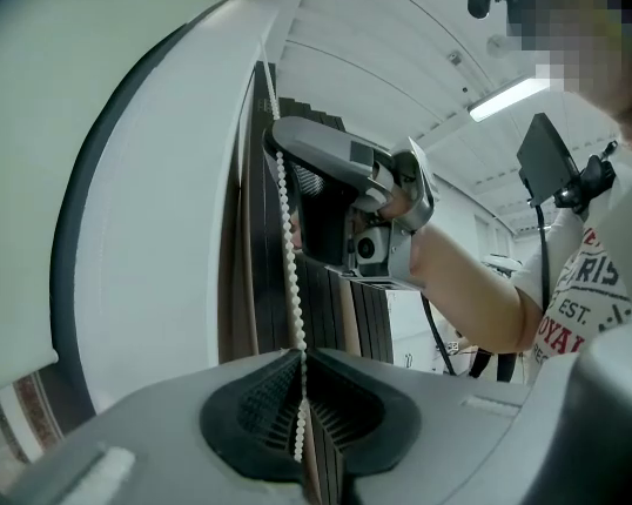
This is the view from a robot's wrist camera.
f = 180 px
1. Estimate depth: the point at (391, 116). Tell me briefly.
It's roughly 1.628 m from the lens.
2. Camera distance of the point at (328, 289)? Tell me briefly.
The depth is 0.473 m.
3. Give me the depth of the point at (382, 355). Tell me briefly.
It's 0.512 m away.
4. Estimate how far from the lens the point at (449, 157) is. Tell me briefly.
2.105 m, roughly.
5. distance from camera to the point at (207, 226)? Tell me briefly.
0.252 m from the camera.
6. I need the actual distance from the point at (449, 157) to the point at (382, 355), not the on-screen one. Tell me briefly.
I get 2.880 m.
